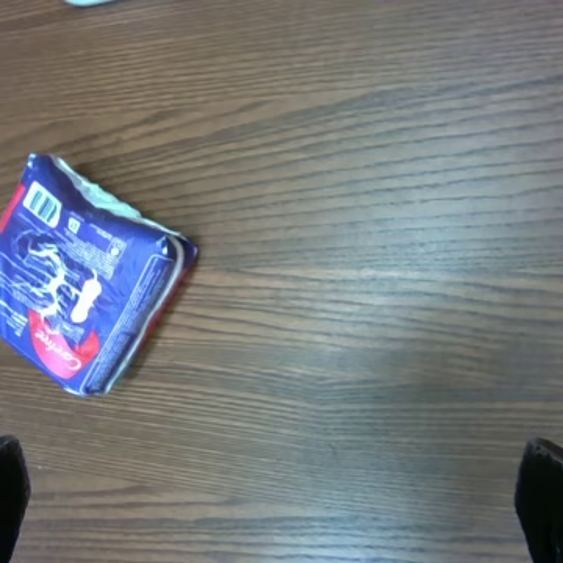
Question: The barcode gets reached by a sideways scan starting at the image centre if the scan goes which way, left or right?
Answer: Left

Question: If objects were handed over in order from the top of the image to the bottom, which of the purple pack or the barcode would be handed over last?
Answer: The purple pack

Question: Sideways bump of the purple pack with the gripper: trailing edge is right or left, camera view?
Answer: Right

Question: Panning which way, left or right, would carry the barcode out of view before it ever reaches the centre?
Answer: Right

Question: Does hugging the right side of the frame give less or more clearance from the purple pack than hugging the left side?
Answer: More

